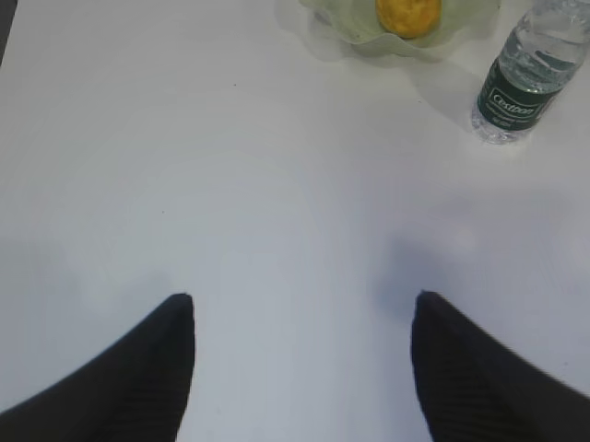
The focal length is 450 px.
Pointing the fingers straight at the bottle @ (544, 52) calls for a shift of 184 mm to the right and 57 mm up.
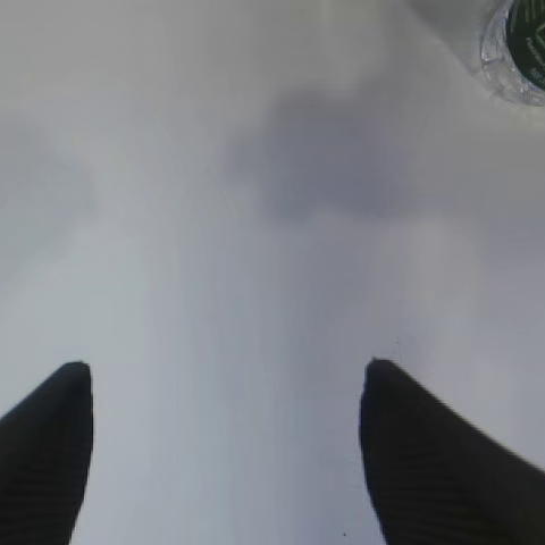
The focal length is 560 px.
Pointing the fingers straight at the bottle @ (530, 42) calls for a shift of 136 mm to the right and 71 mm up.
